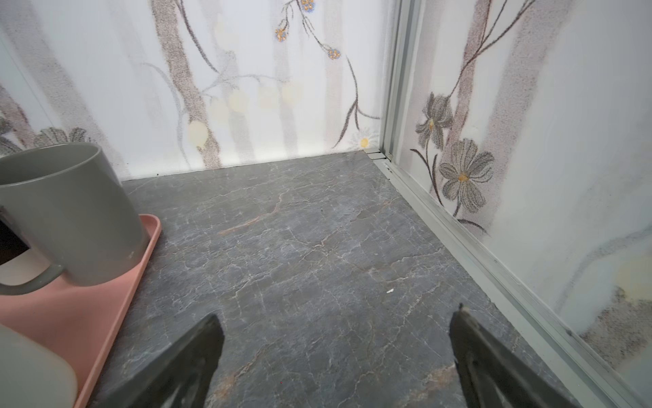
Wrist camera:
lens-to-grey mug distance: 8 inches.
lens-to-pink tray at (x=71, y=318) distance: 8 inches.
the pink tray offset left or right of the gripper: 9 inches left.
